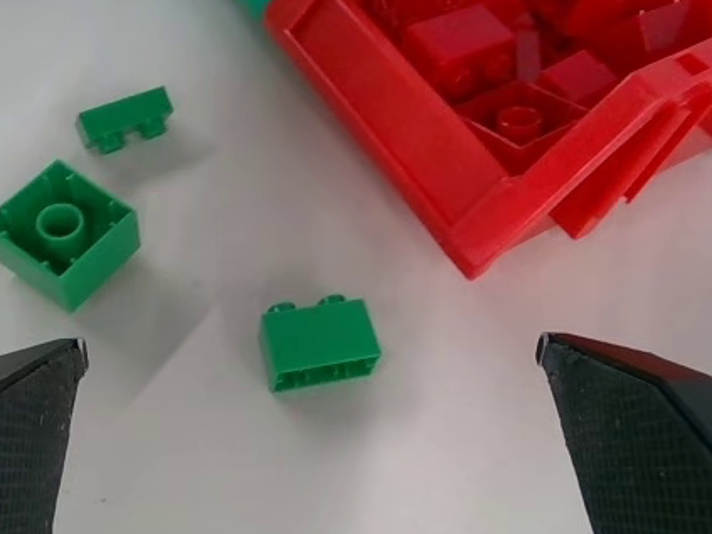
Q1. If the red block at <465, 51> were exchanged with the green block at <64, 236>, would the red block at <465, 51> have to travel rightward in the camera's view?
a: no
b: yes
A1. a

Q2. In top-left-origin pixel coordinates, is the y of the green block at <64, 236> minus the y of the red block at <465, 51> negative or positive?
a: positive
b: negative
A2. a

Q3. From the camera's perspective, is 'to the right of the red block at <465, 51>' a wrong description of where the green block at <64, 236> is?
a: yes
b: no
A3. a

